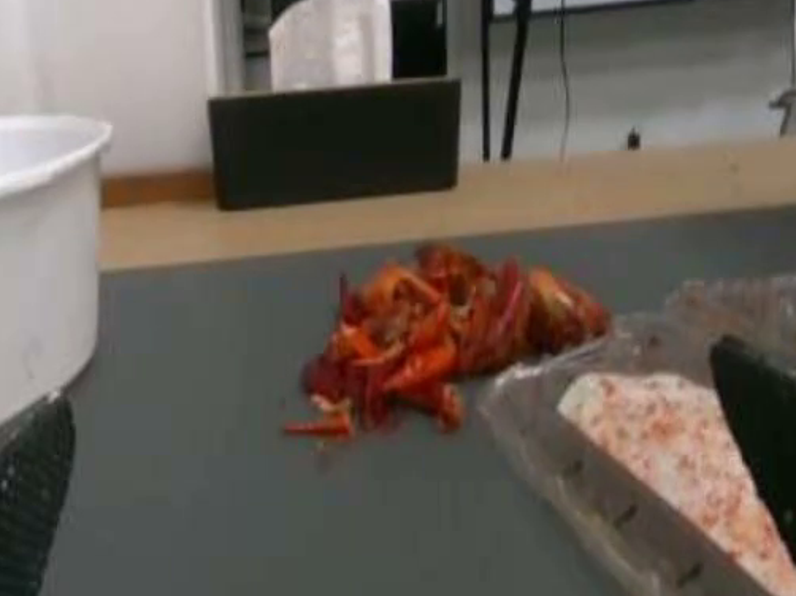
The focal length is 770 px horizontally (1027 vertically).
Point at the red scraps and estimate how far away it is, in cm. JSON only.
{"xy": [443, 330], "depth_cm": 36.1}
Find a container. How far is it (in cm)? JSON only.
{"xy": [703, 458], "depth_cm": 23.4}
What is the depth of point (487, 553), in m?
0.239
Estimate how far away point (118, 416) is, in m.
0.343
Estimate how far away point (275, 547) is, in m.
0.250
